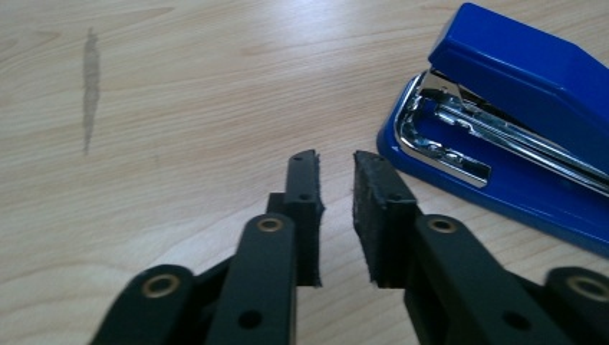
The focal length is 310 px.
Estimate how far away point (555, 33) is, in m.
0.18
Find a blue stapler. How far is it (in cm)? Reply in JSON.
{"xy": [496, 128], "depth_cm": 12.8}
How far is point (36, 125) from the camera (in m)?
0.17
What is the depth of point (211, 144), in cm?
15.8
